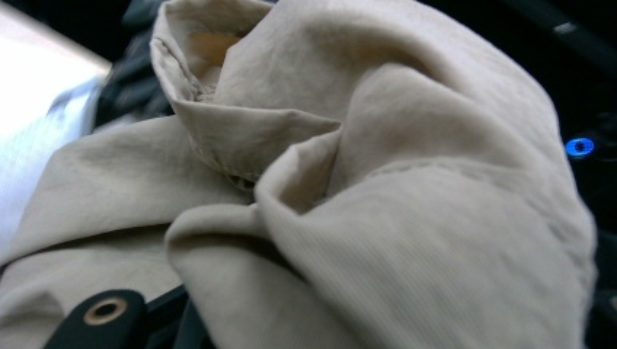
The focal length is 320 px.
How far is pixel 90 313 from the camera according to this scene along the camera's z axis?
6.3cm

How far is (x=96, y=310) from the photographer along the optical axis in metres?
0.064

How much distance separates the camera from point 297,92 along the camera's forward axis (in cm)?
12.1

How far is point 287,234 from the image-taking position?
2.58 inches

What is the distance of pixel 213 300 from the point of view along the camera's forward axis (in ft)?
0.214

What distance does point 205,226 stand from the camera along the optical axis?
7.3 centimetres
